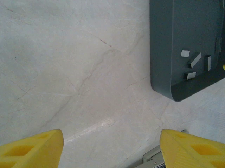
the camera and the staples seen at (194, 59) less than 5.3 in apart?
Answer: no
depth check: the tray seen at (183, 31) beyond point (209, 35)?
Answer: no
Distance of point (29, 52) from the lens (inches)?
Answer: 5.0 in
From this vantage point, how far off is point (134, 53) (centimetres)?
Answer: 19.6 cm
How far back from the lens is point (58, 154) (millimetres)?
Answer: 86 mm
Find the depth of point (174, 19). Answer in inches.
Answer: 8.9 in
